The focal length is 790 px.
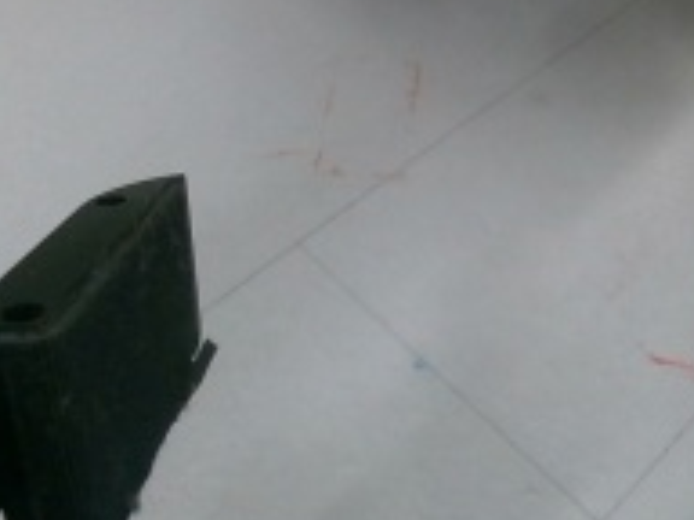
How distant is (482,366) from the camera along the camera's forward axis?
0.558 feet

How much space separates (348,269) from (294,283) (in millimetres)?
13

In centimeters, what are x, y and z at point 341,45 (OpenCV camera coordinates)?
(-0.1, -6.1, 22.9)

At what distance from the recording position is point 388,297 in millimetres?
181

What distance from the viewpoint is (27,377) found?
0.073 meters

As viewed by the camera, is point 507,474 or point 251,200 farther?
point 251,200

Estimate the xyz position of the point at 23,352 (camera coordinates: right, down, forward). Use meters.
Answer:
(-0.029, 0.008, 0.073)

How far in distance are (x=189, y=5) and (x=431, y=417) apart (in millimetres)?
147

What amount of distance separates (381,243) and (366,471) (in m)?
0.057

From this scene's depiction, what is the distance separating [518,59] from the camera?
0.224 metres

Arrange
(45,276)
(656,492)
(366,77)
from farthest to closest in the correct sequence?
(366,77) > (656,492) > (45,276)

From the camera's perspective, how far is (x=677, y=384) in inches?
6.53

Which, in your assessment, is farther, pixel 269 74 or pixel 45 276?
pixel 269 74

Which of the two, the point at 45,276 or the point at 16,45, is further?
the point at 16,45

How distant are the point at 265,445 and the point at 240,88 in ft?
0.340

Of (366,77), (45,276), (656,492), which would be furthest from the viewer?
(366,77)

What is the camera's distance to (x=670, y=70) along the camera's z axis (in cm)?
22.0

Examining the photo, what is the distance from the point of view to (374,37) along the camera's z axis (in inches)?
9.07

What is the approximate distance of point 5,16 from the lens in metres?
0.238

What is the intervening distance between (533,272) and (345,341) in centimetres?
4.8

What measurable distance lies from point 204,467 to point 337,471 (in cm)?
2.7

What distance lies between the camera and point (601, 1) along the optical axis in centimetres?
23.6

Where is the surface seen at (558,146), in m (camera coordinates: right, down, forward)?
(0.056, -0.030, 0.206)
